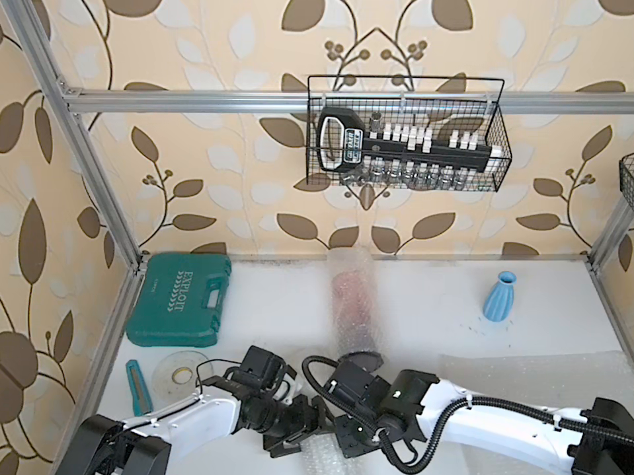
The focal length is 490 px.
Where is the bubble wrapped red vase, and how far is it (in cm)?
(354, 277), 105.9 cm
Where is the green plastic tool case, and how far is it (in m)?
(179, 299), 1.083 m
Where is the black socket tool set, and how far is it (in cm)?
(398, 153), 84.6 cm
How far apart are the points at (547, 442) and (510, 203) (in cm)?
77.6
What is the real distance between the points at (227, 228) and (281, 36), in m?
0.48
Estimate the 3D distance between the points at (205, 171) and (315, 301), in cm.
37.7
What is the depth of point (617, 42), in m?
0.86
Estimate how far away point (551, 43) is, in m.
0.86
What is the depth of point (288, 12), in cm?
82.8
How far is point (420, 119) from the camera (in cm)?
95.1
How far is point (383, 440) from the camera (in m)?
0.59
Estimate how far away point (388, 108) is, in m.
0.93
